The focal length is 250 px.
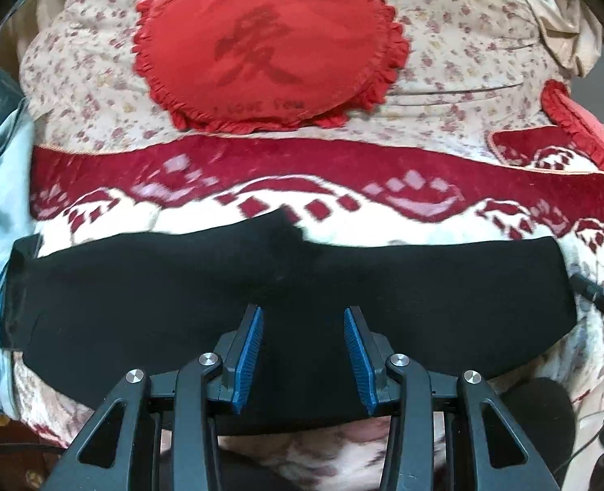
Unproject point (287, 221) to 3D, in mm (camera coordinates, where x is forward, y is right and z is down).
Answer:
(184, -11, -18)

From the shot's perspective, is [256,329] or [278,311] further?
[278,311]

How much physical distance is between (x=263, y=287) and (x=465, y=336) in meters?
0.135

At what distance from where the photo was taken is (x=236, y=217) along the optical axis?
0.210 metres

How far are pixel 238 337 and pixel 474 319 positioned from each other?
0.147 meters

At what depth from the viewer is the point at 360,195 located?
0.235m

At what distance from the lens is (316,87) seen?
31.2 centimetres

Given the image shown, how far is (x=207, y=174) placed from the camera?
9.62 inches

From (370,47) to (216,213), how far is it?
0.321 meters

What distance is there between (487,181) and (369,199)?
203 millimetres

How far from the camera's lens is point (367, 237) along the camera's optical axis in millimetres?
207

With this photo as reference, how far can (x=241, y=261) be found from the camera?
0.536 feet

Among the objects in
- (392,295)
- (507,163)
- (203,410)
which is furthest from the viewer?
(507,163)

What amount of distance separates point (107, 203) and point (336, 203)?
0.261 metres

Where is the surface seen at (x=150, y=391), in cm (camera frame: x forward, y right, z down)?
(6.1, -5.0, 4.7)

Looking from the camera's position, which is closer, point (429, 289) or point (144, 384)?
point (144, 384)

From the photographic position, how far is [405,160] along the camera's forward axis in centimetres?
27.5

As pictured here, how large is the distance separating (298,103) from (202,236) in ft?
0.858

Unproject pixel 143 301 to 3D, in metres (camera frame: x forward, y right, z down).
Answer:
(0.142, -0.107, 0.037)

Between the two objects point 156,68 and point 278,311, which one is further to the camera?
point 156,68

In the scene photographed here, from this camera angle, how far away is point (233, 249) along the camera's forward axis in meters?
0.168

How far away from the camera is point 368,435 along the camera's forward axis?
139mm

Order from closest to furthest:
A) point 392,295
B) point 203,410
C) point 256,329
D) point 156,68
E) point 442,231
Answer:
point 203,410 < point 256,329 < point 392,295 < point 442,231 < point 156,68
